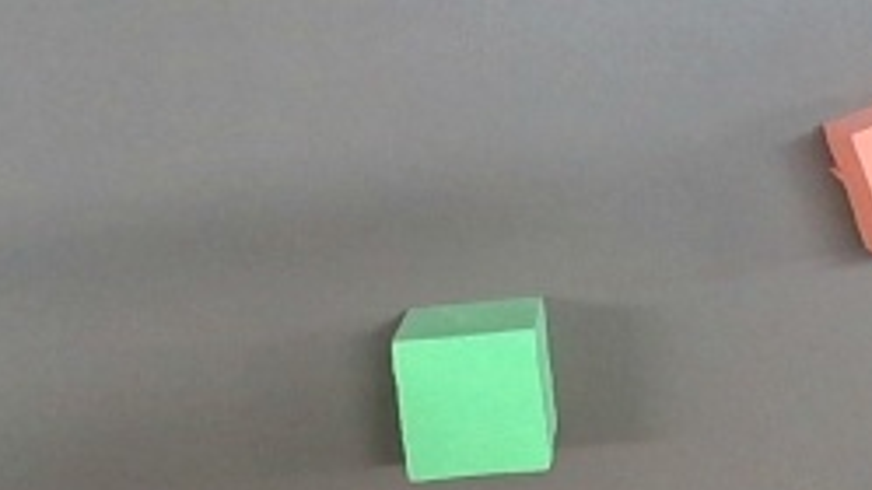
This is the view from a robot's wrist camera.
1. Does the green cube have a width larger than 30 millimeters? True or false?
True
